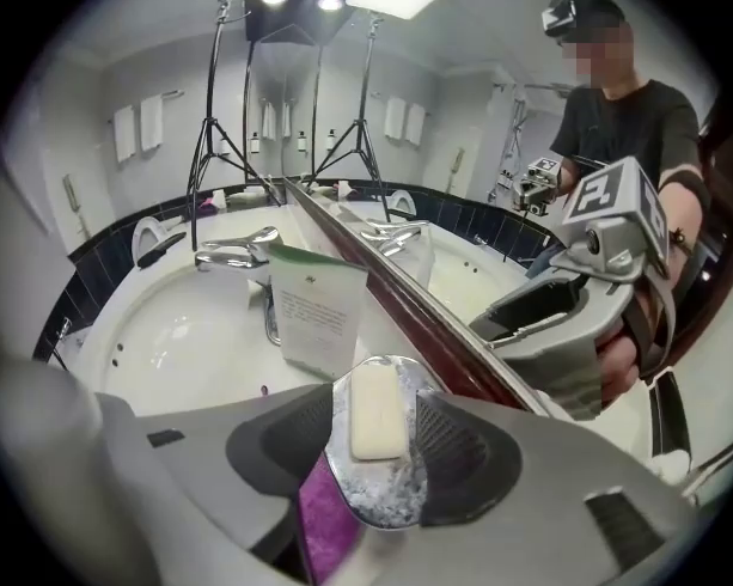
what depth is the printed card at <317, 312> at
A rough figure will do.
About 15 centimeters from the camera.
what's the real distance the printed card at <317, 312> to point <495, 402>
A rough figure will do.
Estimated: 14 centimeters.
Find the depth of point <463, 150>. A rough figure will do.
Depth: 123 centimeters.
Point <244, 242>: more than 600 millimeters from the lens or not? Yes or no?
No
